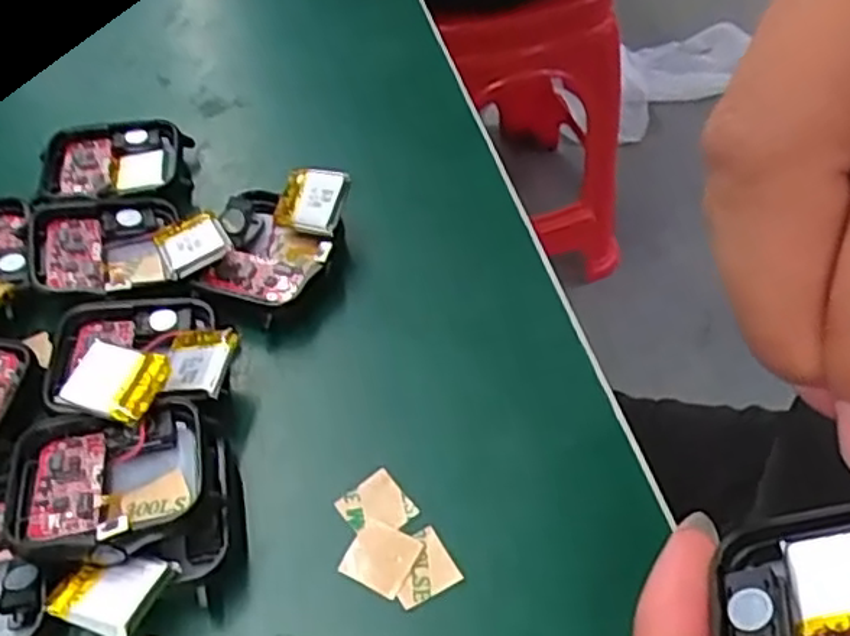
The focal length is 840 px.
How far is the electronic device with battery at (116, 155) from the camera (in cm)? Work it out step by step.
Opposite edges: (40, 157), (195, 147)
Real size ~ 5.1 cm
Size in pixels = sqrt((195 - 40)**2 + (157 - 147)**2) = 155 px
Depth = focal length * real size / size in pixels = 840 * 5.1 / 155 = 27.6 cm
